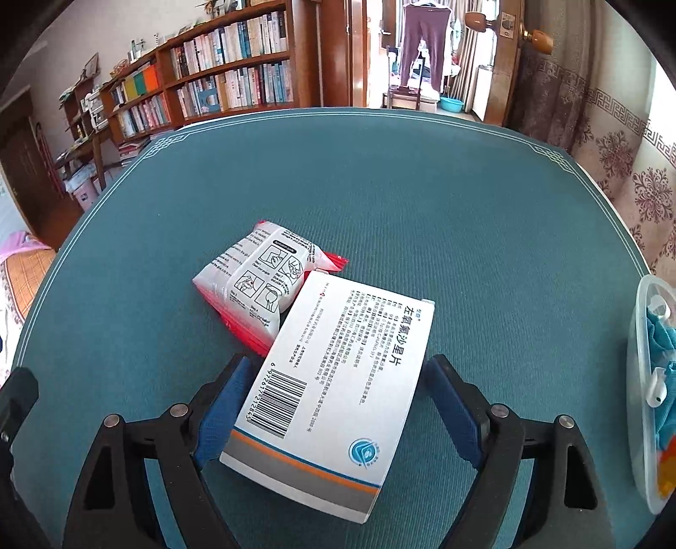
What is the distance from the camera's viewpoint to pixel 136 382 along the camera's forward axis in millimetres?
111

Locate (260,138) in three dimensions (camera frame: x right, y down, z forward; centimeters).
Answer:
(-9.7, -18.1, 27.3)

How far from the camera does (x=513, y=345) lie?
119mm

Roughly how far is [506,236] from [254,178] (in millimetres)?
221

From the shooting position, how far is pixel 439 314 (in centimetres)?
13.4

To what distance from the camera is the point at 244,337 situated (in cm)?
11.8

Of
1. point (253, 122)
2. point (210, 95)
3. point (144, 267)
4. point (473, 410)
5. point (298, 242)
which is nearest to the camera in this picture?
point (473, 410)

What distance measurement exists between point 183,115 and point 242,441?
1632 millimetres

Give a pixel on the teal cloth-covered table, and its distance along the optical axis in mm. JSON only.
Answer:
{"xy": [422, 190], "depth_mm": 198}

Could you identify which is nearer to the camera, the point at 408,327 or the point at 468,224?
the point at 408,327

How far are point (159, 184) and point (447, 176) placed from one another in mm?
316

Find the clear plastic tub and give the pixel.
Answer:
[633,338]

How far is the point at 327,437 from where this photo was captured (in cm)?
8.3

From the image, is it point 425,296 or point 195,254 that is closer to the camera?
point 425,296

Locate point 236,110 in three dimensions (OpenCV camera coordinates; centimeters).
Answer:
(-49.2, -84.7, 97.1)

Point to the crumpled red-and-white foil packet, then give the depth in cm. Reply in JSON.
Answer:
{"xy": [253, 283], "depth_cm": 11.7}

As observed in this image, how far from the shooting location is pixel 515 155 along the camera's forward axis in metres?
0.25

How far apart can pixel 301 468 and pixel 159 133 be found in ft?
5.99

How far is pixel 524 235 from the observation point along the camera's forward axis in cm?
16.8

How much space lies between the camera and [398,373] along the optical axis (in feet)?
0.31
